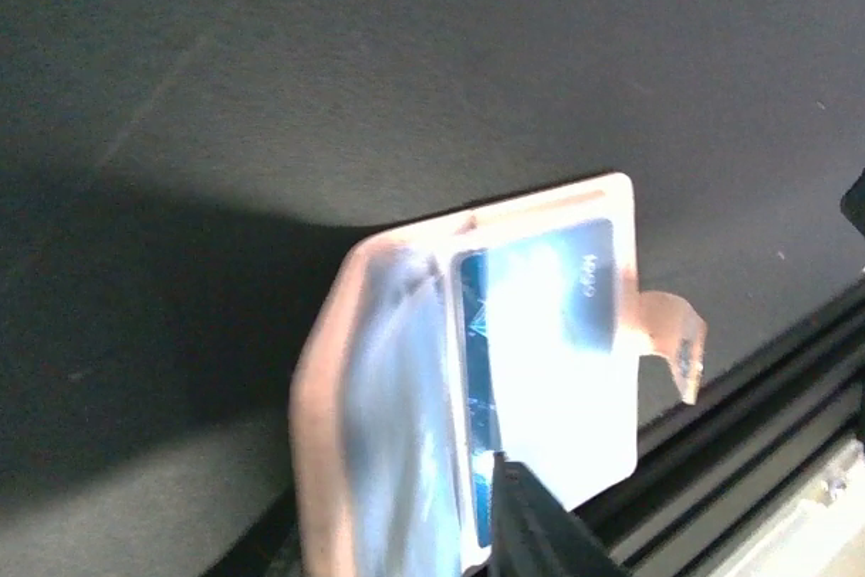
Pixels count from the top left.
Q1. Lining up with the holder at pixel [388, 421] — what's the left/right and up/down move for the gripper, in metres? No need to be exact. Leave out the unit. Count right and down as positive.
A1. -0.01, -0.01

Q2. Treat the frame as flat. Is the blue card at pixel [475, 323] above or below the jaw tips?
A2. above

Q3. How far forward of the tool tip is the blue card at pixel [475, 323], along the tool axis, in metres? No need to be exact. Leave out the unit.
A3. 0.05

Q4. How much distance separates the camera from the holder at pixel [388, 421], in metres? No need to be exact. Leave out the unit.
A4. 0.10

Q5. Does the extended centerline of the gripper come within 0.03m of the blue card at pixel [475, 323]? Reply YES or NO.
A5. YES

